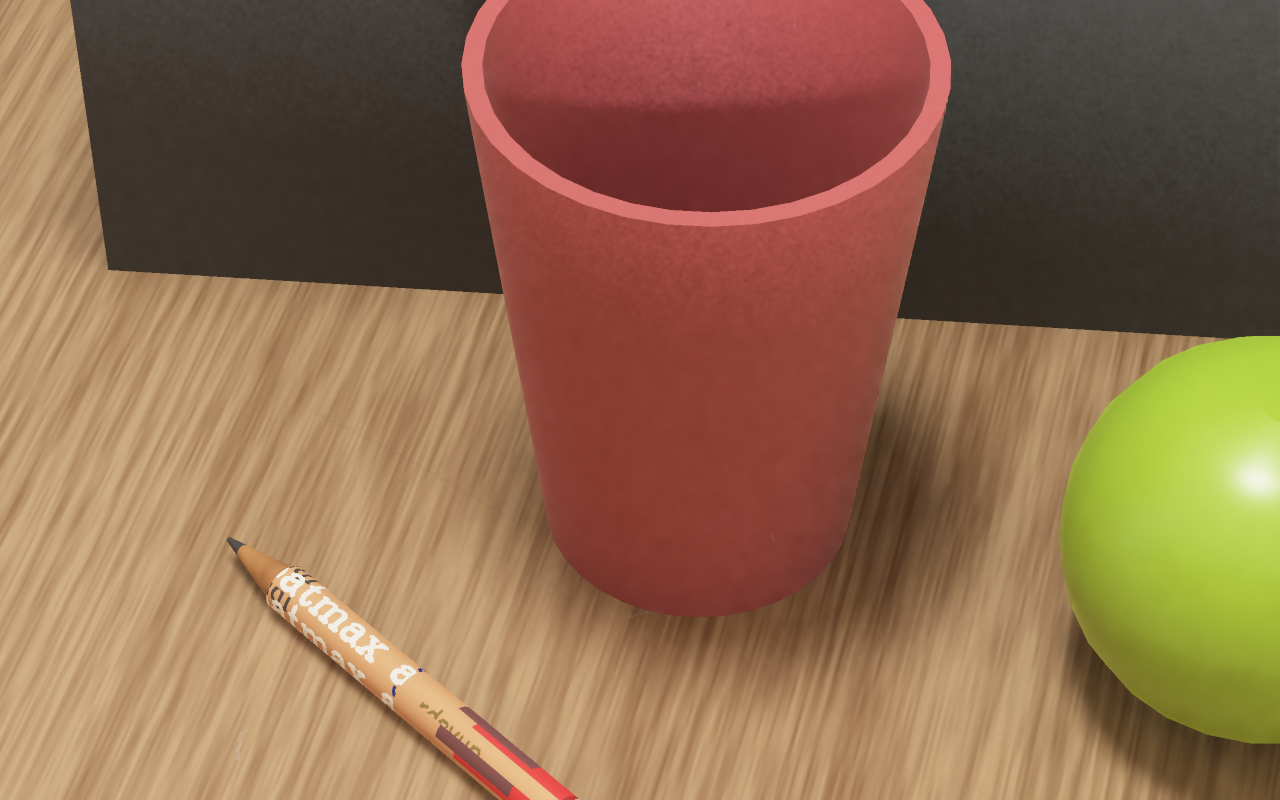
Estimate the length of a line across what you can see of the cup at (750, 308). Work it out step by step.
Real size ≈ 5.8 cm
Opposite edges: (506, 308), (898, 308)
Size in the image = 898 - 506 = 392 px
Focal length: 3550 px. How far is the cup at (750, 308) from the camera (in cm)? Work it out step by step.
Depth = focal length * real size / size in the image = 3550 * 5.8 / 392 = 52.5 cm
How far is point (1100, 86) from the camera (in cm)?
57.1
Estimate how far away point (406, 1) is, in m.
0.571
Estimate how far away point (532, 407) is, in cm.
54.7
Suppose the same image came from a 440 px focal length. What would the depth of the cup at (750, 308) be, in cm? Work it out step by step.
Depth = focal length * real size / size in the image = 440 * 5.8 / 392 = 6.5 cm
